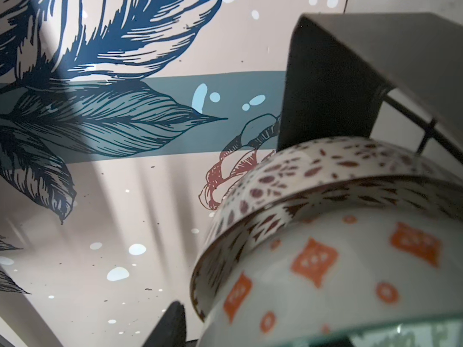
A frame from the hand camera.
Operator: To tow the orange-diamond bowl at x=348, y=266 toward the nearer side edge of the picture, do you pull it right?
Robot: Yes.
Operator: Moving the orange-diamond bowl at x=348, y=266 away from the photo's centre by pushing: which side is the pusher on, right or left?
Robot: Left.
